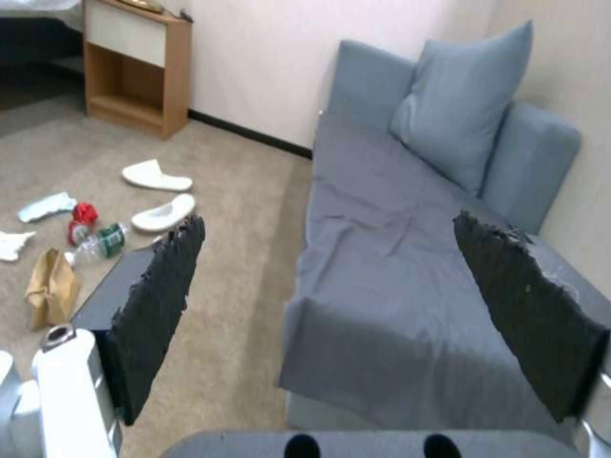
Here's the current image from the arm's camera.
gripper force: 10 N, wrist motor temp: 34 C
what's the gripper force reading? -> The gripper force reads 10 N.
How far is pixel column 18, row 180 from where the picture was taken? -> Roughly 105 cm.
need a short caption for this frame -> Bedroom with a sofa and litter on the carpet
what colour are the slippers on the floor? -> The slippers are white.
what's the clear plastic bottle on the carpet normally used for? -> It's normally used to hold water or another drink.
